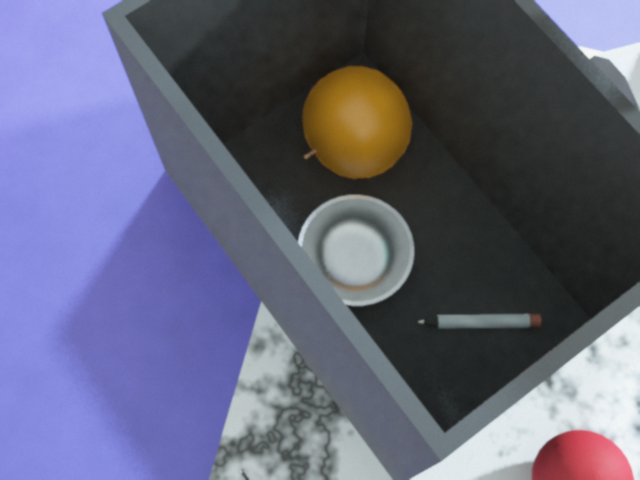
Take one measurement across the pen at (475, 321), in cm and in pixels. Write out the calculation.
Actual size ≈ 9.0 cm
Edge pixels: (419, 322), (541, 320)
Size in the image = √((541 − 419)² + (322 − 320)²) = 122 px
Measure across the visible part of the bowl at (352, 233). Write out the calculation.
Actual size ≈ 8.4 cm
Edge pixels: (328, 201), (395, 289)
Size in the image = √((395 − 328)² + (289 − 201)²) = 111 px
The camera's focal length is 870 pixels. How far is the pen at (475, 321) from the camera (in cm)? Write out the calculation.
Distance from the camera = focal length × actual size ÷ size in the image = 870 × 9.0 ÷ 122 = 64.2 cm
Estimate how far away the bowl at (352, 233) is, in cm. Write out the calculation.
Distance from the camera = focal length × actual size ÷ size in the image = 870 × 8.4 ÷ 111 = 65.8 cm
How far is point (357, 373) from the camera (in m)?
0.464
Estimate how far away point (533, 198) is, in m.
0.613
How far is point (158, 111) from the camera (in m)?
0.520
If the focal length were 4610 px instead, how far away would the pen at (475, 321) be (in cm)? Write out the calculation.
Distance from the camera = focal length × actual size ÷ size in the image = 4610 × 9.0 ÷ 122 = 340.1 cm
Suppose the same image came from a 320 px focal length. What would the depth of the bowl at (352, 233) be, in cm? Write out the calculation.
Distance from the camera = focal length × actual size ÷ size in the image = 320 × 8.4 ÷ 111 = 24.2 cm
